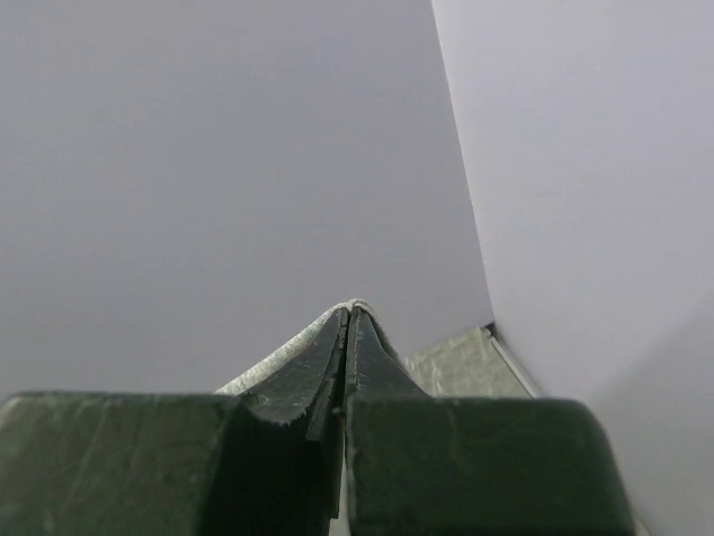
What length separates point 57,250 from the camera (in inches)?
24.71

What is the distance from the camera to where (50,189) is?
58.4 cm

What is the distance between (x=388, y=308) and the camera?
2.733 ft

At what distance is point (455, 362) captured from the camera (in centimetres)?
85.1

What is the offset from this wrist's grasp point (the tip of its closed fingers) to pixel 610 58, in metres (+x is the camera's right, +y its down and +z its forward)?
(0.193, -0.177, 0.183)

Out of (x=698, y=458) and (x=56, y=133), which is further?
(x=56, y=133)

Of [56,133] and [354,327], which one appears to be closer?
[354,327]

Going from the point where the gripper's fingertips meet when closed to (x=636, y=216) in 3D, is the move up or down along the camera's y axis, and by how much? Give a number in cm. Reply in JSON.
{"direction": "up", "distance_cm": 6.1}

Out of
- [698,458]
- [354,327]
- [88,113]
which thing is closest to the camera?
[354,327]

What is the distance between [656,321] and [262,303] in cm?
57.2

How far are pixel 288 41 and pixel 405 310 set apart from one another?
502 mm

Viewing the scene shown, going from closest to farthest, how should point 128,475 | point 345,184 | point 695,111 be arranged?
1. point 128,475
2. point 695,111
3. point 345,184

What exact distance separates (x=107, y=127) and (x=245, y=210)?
207 mm

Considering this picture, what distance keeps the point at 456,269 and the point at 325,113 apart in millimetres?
379

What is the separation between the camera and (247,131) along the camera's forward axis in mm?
607

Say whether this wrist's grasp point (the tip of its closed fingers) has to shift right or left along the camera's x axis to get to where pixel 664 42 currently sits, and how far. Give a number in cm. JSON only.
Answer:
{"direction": "right", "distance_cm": 20.3}

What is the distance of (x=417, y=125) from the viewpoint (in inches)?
26.05

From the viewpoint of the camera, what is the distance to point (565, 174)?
1.471 ft

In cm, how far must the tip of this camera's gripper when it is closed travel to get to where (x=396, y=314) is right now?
70.2

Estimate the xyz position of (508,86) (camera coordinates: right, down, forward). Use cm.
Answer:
(15.8, -19.9, 48.4)

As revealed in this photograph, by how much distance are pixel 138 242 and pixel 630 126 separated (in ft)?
2.075

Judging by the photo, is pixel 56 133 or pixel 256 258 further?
pixel 256 258

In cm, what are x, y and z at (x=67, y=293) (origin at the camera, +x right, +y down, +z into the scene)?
(-45.5, 4.2, 66.3)

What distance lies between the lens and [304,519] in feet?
0.219

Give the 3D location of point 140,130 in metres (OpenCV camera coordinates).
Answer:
(-0.297, -0.178, 0.573)

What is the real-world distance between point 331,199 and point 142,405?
668 mm

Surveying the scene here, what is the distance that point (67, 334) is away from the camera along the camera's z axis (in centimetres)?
69.9
